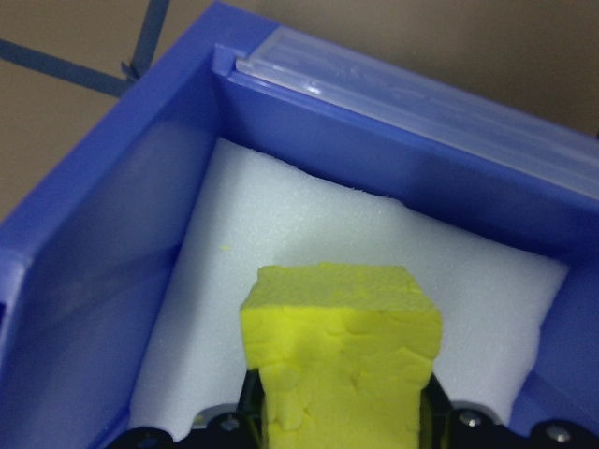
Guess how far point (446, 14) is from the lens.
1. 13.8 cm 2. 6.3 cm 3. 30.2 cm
3.
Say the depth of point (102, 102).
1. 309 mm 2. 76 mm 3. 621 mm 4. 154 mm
1.
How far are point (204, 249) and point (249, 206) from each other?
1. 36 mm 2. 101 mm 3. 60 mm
1.
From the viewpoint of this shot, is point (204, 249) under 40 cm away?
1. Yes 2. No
1.
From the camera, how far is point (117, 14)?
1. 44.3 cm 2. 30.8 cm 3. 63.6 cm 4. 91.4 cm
2.
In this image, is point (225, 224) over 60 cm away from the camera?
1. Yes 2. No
2.
